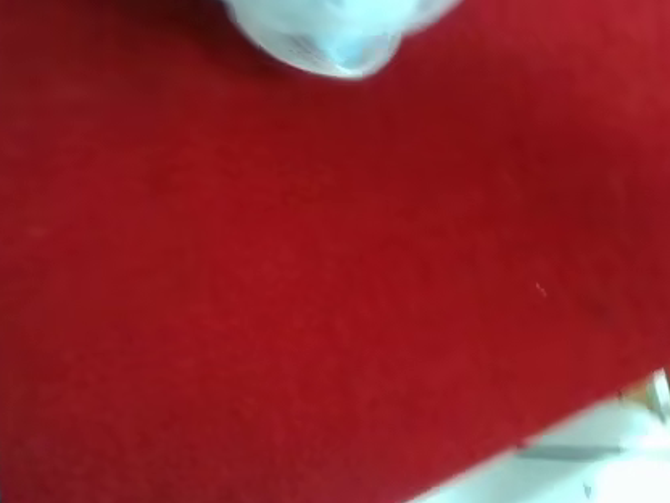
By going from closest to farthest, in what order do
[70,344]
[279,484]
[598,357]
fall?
[70,344]
[279,484]
[598,357]

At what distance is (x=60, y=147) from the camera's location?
0.362 meters

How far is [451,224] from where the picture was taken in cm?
43.5

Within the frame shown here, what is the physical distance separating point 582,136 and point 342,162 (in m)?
0.132

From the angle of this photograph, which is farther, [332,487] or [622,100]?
[622,100]

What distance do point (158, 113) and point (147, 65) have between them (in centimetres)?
1.9

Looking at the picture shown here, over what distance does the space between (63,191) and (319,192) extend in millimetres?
103

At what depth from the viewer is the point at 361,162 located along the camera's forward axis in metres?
0.417

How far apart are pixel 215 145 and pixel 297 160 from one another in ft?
0.117

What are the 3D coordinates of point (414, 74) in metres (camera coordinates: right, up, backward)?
(0.035, 0.078, -0.431)

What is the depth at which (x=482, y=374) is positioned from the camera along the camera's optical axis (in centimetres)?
43.9

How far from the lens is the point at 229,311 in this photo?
388 millimetres

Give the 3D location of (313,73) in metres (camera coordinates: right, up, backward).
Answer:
(-0.009, 0.075, -0.409)

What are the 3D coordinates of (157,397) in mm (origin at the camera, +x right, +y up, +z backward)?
(-66, -54, -374)

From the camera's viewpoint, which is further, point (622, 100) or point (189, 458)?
point (622, 100)

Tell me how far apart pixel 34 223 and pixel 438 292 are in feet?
0.565

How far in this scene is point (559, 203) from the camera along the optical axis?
1.521 feet

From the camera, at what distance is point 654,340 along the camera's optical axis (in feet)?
1.597

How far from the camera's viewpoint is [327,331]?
16.00 inches

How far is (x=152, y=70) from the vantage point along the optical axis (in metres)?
0.378

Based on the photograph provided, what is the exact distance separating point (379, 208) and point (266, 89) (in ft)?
0.230

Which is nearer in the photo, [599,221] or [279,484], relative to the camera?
[279,484]

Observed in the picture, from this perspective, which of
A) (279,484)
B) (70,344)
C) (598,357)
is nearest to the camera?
(70,344)
